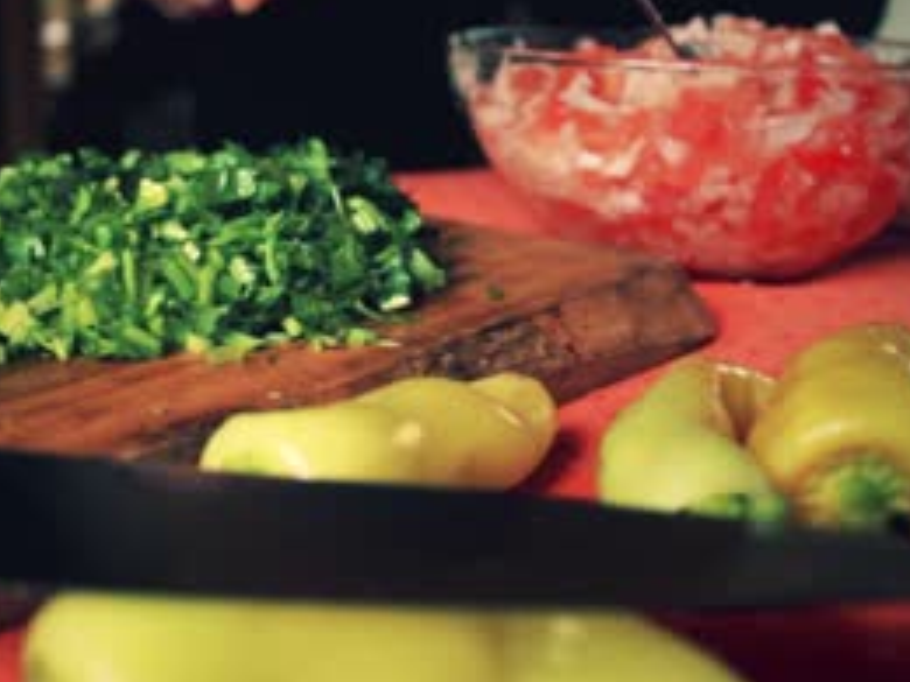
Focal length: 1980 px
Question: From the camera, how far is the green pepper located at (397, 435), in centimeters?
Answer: 54.9

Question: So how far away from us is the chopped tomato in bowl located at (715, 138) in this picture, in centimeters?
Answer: 81.9

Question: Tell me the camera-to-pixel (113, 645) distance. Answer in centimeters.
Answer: 44.0

